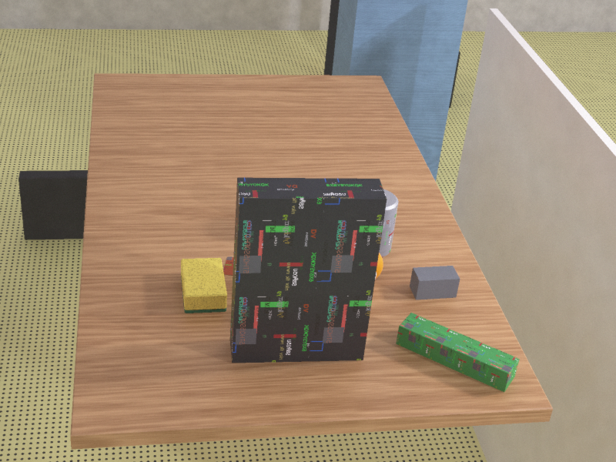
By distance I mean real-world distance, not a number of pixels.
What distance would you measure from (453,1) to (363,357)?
142.2 centimetres

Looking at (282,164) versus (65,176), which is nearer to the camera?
(282,164)

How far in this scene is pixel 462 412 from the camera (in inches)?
55.80

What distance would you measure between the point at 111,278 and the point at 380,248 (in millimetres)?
478

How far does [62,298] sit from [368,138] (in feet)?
3.999

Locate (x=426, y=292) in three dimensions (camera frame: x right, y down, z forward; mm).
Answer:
(202, 106, 1634)

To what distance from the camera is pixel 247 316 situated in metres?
1.419

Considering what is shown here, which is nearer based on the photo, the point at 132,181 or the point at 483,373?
the point at 483,373

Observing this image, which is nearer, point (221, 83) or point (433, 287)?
point (433, 287)

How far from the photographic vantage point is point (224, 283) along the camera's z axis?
1.574m

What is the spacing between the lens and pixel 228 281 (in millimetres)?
1641

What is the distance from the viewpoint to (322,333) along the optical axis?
1454 millimetres

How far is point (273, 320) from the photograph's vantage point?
142.9 cm

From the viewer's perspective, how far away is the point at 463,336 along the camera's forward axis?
150.6 cm

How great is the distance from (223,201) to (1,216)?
63.22 inches

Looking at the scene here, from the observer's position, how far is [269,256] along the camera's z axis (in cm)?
136.2

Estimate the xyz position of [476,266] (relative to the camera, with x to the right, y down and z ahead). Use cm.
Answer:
(30.6, 6.5, 173.8)

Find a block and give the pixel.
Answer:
(434,282)

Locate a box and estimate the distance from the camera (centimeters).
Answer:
(304, 268), 138.2 centimeters
